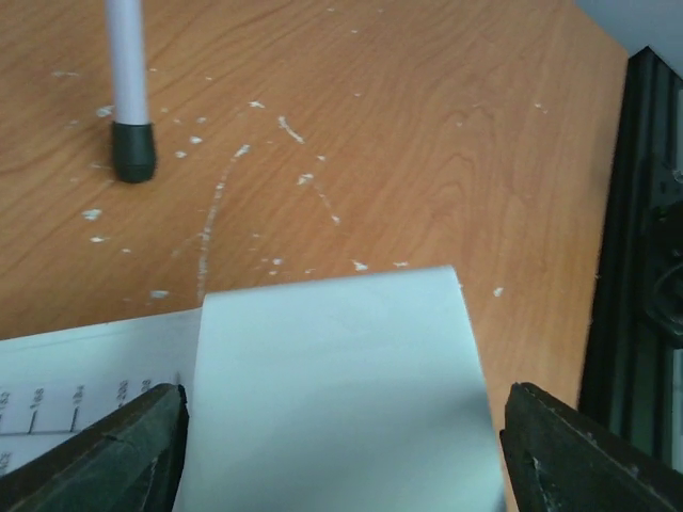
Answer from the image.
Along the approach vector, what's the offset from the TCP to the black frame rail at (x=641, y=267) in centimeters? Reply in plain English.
Projected onto the approach axis, the distance from the fingertips to the black frame rail at (x=641, y=267) comes to 22.7 cm.
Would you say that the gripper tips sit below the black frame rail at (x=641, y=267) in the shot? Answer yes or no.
Yes.
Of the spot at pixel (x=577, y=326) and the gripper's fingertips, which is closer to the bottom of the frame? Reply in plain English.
The gripper's fingertips are closer to the bottom edge than the spot at pixel (x=577, y=326).
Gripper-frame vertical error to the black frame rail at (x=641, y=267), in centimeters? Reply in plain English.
The up/down offset of the black frame rail at (x=641, y=267) from the tool axis, in gripper coordinates, is 7.3 cm down.
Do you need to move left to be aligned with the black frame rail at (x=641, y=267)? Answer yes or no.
No
